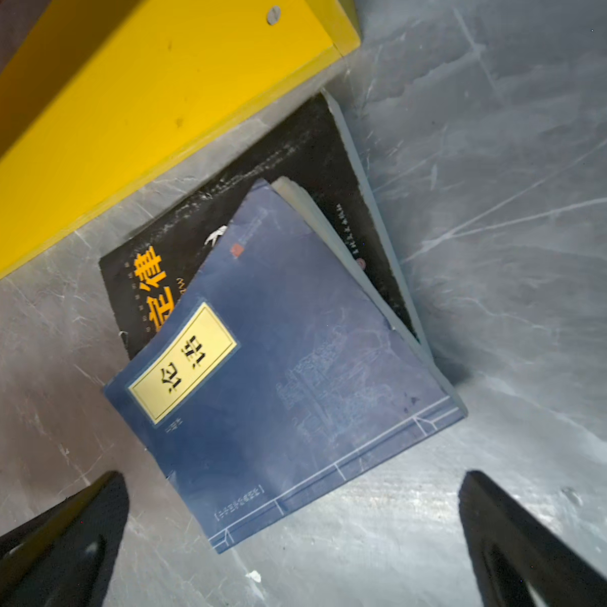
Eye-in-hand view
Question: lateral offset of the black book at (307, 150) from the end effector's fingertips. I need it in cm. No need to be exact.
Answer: right by 1 centimeter

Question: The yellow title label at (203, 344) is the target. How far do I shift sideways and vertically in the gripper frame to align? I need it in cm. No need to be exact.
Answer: left by 5 centimeters, then down by 3 centimeters

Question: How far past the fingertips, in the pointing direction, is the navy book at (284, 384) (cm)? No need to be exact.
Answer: 8 centimeters

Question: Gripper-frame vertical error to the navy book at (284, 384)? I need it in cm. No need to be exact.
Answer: down by 3 centimeters

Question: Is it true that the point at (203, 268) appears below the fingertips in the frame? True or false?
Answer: false

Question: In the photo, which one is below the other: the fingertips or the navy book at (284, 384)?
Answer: the fingertips

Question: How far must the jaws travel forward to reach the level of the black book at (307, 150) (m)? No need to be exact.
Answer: 0.13 meters

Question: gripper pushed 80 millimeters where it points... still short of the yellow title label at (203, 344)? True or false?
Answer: true

